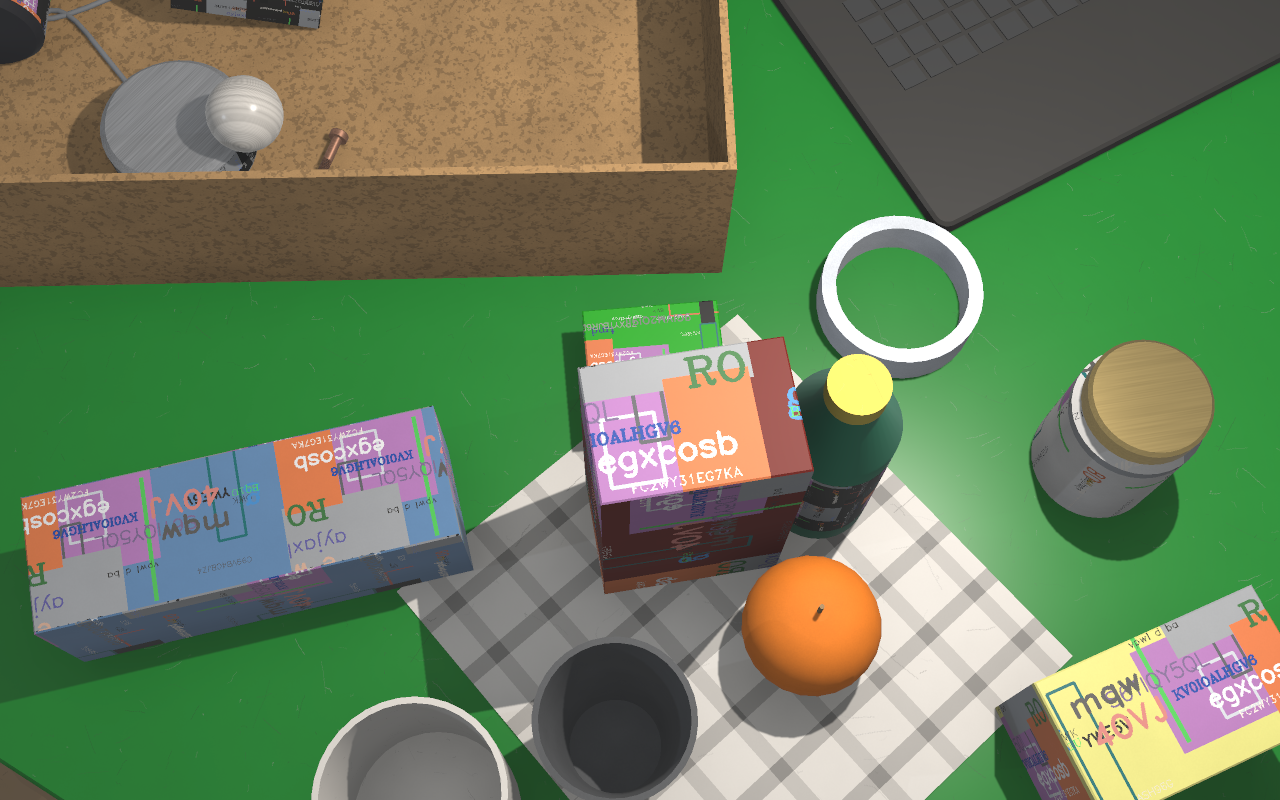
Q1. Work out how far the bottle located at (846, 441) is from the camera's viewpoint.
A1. Approximately 672 mm.

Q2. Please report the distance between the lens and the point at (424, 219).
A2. Approximately 778 mm.

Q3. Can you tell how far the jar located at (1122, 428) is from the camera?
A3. Approximately 707 mm.

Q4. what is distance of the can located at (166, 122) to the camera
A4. Approximately 834 mm.

